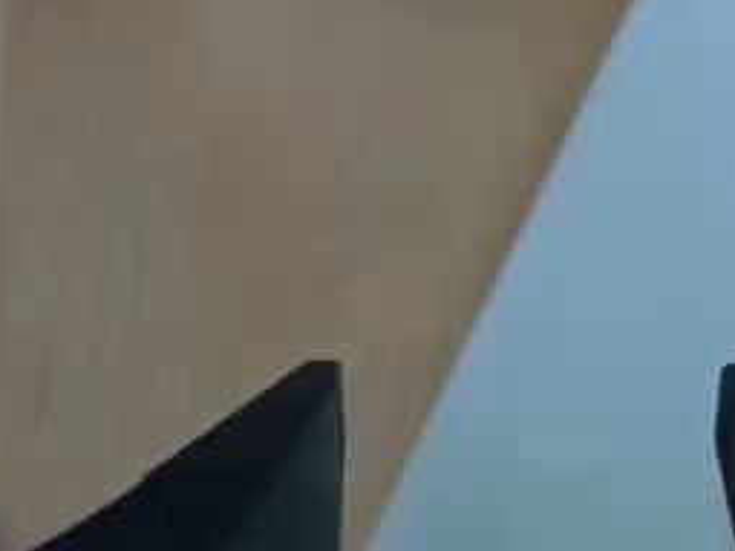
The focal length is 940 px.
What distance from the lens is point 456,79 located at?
7.72 inches

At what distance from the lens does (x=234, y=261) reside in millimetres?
185

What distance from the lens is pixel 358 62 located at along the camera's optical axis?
0.662 ft

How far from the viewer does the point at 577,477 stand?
0.523 feet

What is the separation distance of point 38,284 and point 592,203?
0.108 meters

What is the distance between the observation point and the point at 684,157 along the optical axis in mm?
179

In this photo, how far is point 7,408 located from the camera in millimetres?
178

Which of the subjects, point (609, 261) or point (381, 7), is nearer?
point (609, 261)

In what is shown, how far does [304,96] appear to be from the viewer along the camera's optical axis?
199 mm

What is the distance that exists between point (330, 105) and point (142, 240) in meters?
0.048

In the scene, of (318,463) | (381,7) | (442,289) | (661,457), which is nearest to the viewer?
(318,463)

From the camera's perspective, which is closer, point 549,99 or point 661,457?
point 661,457

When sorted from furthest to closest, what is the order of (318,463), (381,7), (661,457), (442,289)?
(381,7), (442,289), (661,457), (318,463)

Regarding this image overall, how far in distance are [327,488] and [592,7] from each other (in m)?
0.140

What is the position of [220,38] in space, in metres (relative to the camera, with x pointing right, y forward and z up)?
(-0.032, 0.204, 0.051)

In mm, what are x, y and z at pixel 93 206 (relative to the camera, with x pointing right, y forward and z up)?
(-55, 191, 14)

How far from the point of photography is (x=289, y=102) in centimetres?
19.8

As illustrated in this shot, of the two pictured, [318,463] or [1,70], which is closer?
[318,463]

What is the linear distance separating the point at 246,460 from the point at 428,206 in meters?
0.113

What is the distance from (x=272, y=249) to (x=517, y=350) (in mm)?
52

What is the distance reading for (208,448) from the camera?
0.083 m

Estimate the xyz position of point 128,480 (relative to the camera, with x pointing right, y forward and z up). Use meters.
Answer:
(-0.042, 0.171, -0.036)

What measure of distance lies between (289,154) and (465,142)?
3.6 centimetres
